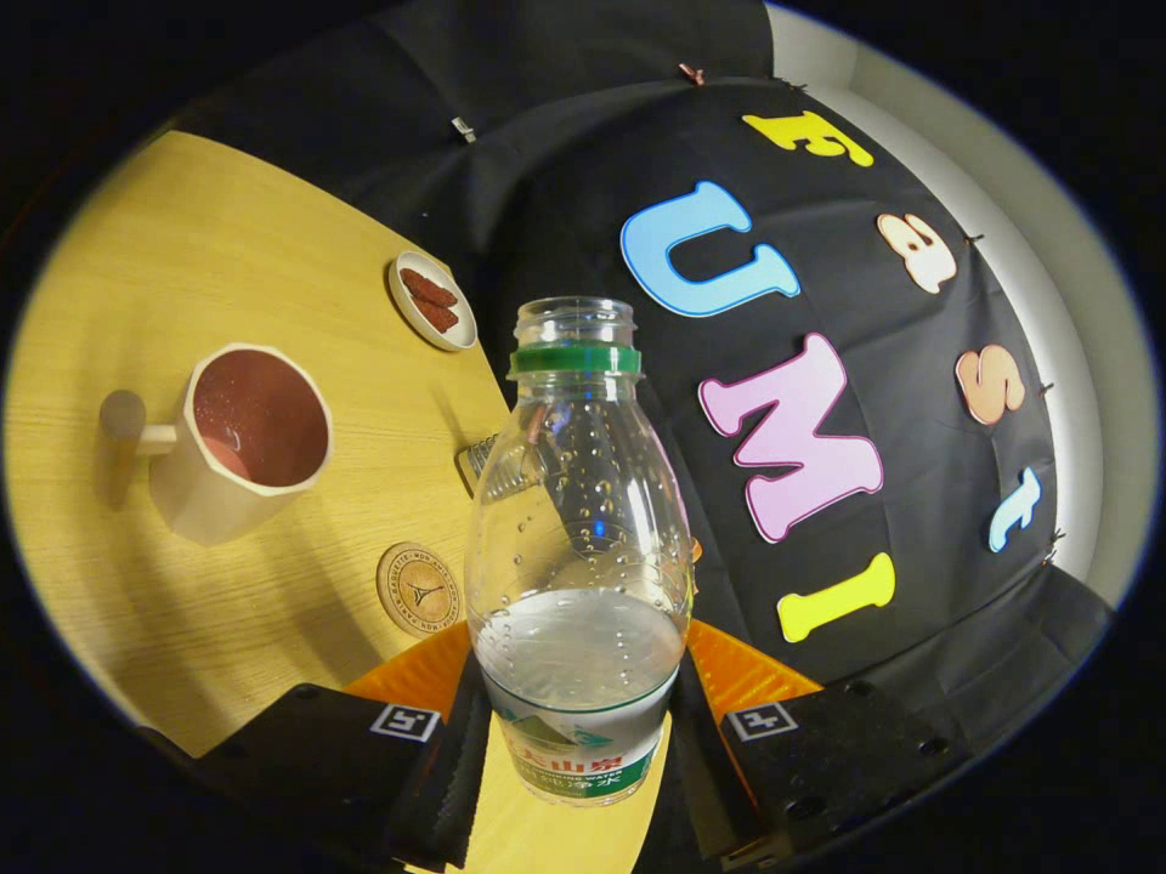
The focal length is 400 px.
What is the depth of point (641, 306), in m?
0.666
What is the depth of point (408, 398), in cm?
45.8
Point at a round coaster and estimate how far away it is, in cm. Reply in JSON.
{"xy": [414, 584], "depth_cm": 28.3}
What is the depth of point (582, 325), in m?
0.090
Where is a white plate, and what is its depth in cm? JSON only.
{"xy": [420, 262], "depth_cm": 63.0}
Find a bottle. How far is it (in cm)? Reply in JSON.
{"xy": [577, 542], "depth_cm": 8.7}
